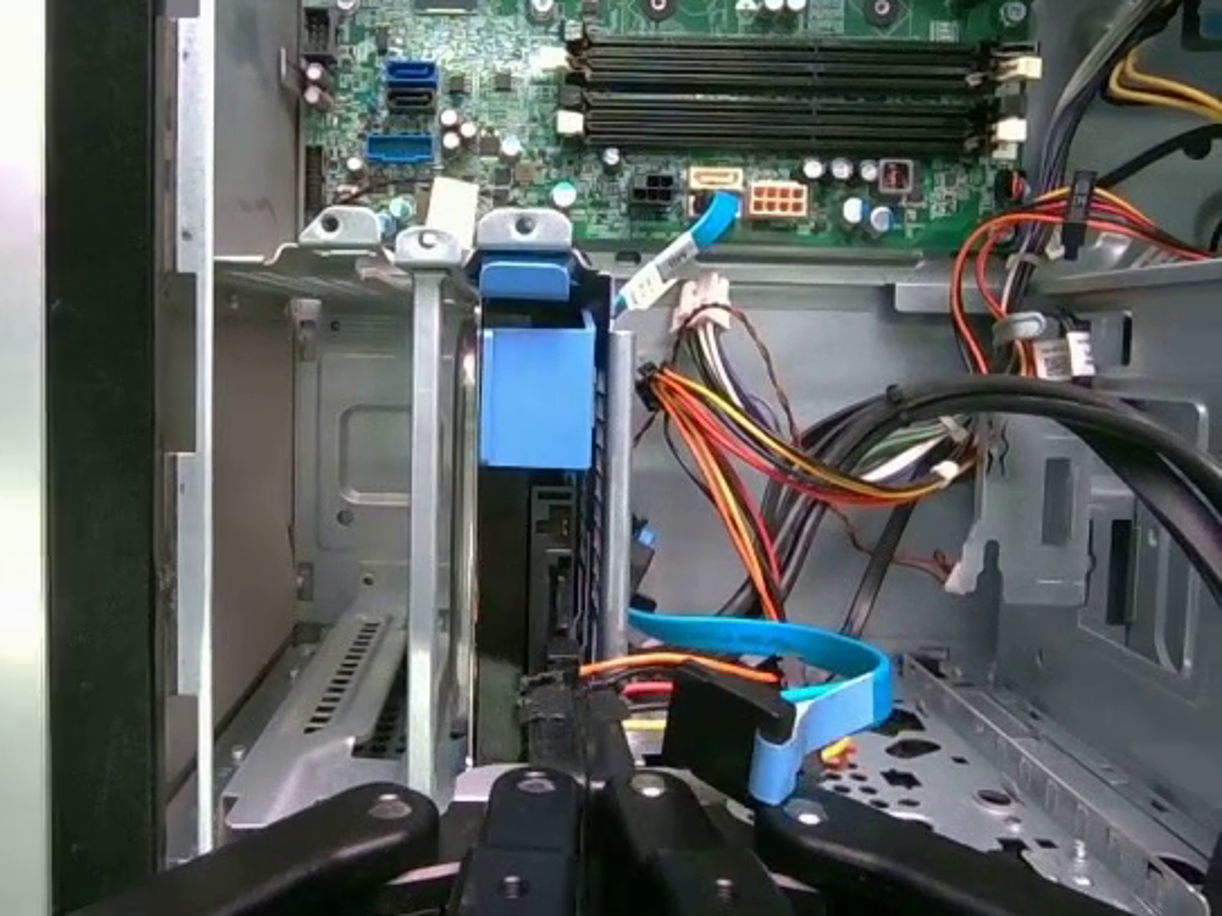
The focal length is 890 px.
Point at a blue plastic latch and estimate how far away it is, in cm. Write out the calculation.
Position in the image: (538, 370)
Opposite edges: (537, 329), (537, 467)
Size in the image = 467 − 329 = 138 px
Actual size ≈ 2.6 cm
Distance from the camera = focal length × actual size / size in the image = 890 × 2.6 / 138 = 16.8 cm
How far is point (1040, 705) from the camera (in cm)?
28.8
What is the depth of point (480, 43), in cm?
30.3
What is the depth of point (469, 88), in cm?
30.4
